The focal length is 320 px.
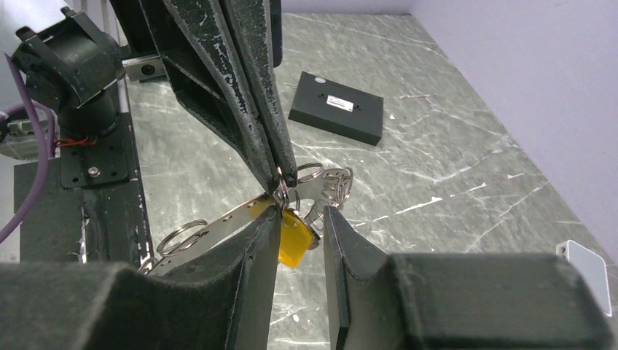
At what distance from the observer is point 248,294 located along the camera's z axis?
8.0cm

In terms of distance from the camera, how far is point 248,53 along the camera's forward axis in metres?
0.112

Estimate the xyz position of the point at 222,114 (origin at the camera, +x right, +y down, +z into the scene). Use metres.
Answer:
(-0.043, -0.028, 0.148)

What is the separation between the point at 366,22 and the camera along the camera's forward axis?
76.3 cm

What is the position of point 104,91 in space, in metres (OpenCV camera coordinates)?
(-0.252, -0.098, 0.375)

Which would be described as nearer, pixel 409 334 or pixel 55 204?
pixel 409 334

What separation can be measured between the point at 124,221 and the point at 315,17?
580 mm

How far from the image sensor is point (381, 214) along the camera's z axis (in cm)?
47.6

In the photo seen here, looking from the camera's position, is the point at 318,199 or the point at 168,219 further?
the point at 168,219

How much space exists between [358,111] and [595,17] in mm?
417

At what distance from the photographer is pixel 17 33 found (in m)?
0.283

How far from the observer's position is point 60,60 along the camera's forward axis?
0.302m

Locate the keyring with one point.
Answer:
(280,191)

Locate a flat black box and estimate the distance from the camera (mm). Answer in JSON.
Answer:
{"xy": [337, 107], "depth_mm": 540}

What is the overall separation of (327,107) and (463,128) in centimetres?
30.2

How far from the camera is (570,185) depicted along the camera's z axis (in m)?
0.594

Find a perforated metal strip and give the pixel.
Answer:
[216, 232]

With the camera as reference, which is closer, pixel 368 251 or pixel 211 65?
pixel 368 251

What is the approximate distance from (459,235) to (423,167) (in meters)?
0.128

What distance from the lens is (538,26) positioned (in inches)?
23.45
